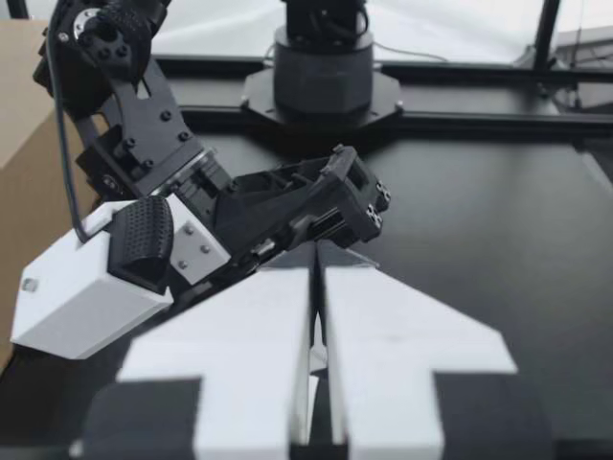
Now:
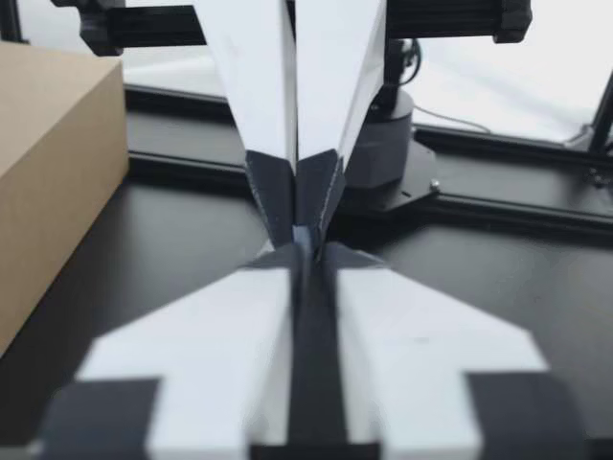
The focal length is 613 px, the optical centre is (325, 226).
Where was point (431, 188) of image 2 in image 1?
[396, 107]
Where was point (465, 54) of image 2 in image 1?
out of view
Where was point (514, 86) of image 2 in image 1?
[466, 21]
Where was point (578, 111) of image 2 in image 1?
[520, 35]
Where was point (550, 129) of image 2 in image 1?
[499, 54]
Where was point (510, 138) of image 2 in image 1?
[464, 64]
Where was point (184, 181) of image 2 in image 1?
[186, 126]
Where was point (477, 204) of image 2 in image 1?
[437, 117]
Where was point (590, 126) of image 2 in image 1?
[533, 47]
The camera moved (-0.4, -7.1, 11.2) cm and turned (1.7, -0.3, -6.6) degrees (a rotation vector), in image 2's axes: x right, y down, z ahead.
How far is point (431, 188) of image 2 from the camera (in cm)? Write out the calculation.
In image 1: (396, 107)
Lens distortion: small
With the camera's turn undone = (396, 107) rotated by (-1.7, 0.3, 6.6) degrees = (411, 135)
Shift in y = 135 - 188 = -53 px
Pixels from centre = 135 - 226 = -91 px
Depth = (focal length * move down - pixels from centre * move ahead) / shift = (613 * (-7.1) - (-91) * 11.2) / (-53) = (-4352.3 - (-1019.2)) / (-53) = -3333.1 / (-53) = 62.9 cm
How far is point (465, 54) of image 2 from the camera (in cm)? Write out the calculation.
In image 1: out of view, so can't triangulate
Estimated depth: about 87.9 cm
